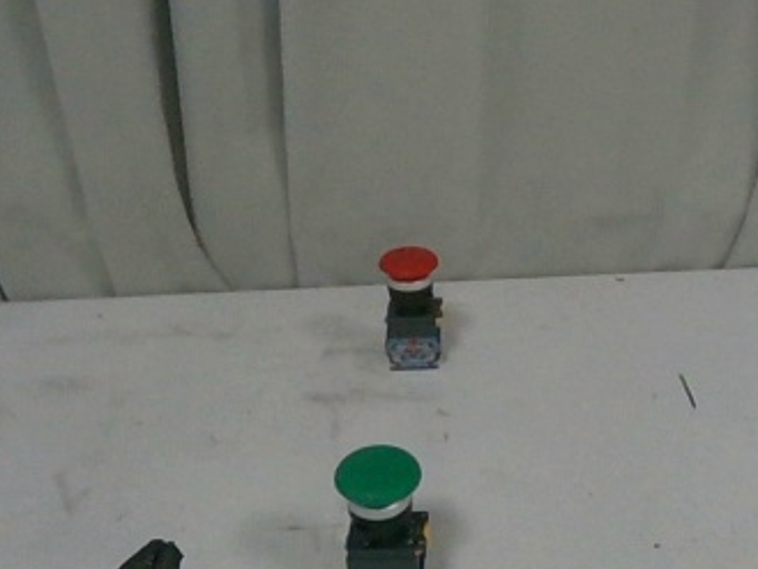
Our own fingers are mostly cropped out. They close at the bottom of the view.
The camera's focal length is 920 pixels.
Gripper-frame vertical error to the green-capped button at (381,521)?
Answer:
19.9 centimeters down
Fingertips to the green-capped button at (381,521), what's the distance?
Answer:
30.7 centimeters
